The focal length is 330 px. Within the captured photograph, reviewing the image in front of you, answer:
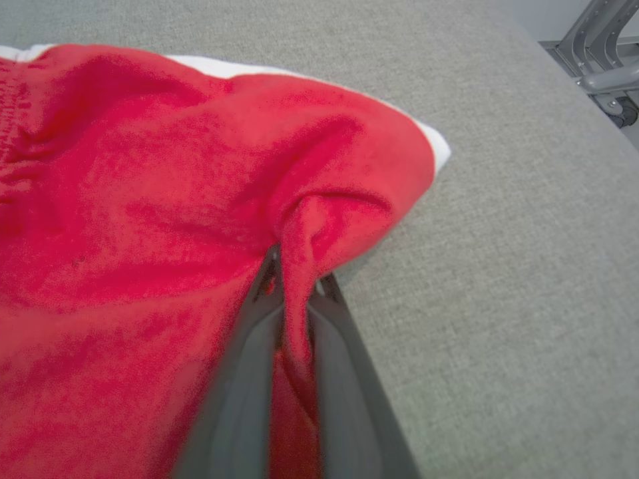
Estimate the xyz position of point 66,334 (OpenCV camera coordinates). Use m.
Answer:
(-0.077, 0.029, 0.093)

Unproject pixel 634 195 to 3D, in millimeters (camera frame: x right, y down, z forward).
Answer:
(137, -19, 144)

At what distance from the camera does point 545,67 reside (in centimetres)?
17.6

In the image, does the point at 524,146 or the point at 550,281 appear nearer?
the point at 550,281

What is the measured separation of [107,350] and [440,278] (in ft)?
0.367

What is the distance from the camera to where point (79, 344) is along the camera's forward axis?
0.304 feet

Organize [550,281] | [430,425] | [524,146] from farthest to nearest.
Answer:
1. [524,146]
2. [550,281]
3. [430,425]

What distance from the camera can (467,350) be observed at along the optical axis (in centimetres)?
11.0

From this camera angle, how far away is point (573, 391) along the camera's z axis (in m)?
0.110

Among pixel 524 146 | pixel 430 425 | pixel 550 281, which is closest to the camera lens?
pixel 430 425

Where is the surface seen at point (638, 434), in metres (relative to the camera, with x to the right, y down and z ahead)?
(0.103, 0.063, 0.105)

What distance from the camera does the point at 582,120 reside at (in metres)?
0.161

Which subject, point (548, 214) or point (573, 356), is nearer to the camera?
point (573, 356)

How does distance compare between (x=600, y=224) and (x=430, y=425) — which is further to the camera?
(x=600, y=224)

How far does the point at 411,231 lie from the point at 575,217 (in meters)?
0.071

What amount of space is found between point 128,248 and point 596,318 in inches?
6.46

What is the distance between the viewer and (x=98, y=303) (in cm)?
10.0

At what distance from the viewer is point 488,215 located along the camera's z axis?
0.131 m

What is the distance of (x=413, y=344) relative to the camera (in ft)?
0.357

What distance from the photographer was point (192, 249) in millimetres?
105

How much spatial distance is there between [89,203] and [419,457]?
0.135m

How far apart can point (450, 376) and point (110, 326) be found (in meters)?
0.108
